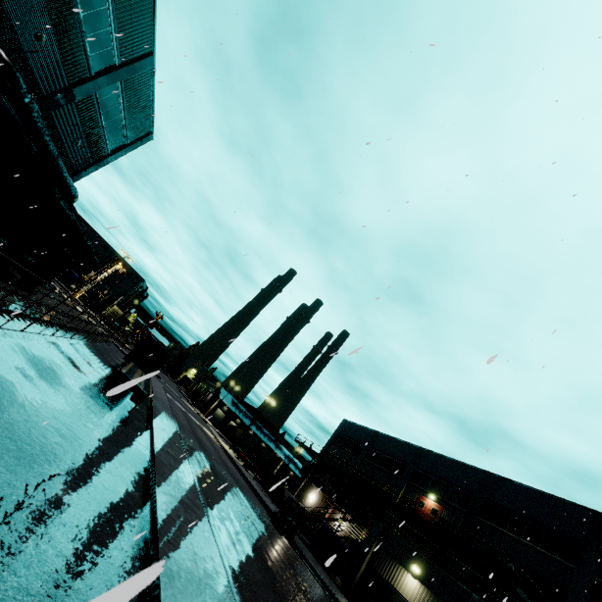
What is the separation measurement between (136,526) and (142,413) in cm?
1463

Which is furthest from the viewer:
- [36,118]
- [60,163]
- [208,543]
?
[60,163]

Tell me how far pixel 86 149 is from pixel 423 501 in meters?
42.3

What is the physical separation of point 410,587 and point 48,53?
114ft

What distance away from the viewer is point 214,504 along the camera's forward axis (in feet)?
49.2

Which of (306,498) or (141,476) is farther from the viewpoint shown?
(306,498)

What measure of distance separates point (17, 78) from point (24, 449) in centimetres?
1541

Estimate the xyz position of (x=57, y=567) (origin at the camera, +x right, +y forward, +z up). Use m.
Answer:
(-3.81, 4.95, -4.17)

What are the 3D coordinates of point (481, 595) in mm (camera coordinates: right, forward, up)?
(13148, 23016, -21422)

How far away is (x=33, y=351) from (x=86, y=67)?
610 inches

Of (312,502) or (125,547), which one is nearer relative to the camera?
(125,547)

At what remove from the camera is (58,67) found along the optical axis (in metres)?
15.8

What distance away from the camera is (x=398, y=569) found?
20.4m

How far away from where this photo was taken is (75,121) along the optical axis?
63.9 ft

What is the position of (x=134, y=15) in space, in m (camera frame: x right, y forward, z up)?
(-8.78, 16.42, 15.09)

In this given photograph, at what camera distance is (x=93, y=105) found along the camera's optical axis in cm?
1952

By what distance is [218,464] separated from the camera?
27.9m

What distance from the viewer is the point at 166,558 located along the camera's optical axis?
21.9 ft

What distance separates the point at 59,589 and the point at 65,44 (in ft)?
69.4

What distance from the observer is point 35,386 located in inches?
392

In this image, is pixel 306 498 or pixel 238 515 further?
pixel 306 498

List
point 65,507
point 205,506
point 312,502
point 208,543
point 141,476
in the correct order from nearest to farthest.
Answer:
1. point 65,507
2. point 208,543
3. point 141,476
4. point 205,506
5. point 312,502

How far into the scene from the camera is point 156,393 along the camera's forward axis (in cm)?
3281
